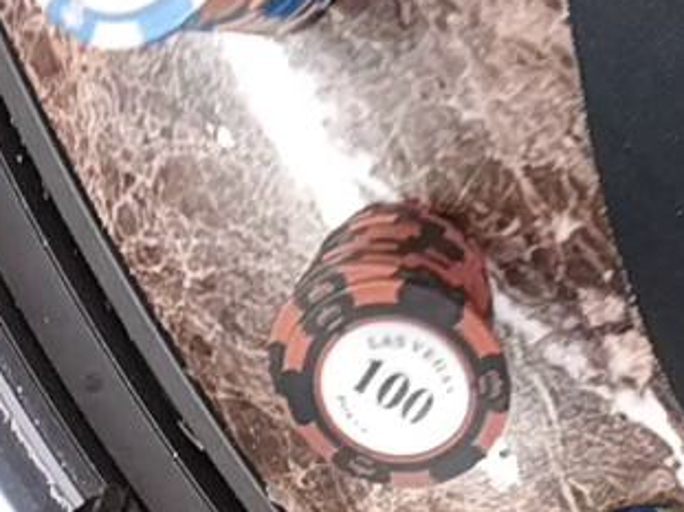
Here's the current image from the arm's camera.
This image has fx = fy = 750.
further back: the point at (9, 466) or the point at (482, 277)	The point at (9, 466).
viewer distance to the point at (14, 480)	0.214 m.
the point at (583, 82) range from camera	0.145 m.
